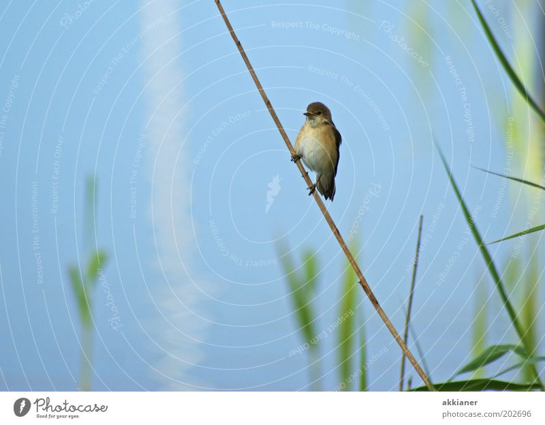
- object length the small brown bird: 0.115 metres
- the small brown bird_width: 0.054 metres
- the small brown bird depth value: 1.111 metres
